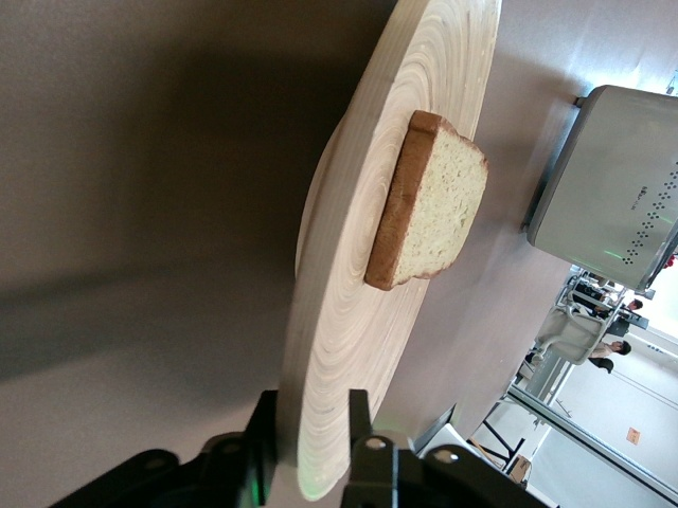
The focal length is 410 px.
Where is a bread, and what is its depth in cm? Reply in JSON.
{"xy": [439, 180], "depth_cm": 18.7}
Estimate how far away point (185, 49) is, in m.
0.162
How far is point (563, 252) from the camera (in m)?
0.593
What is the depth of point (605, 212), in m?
0.542
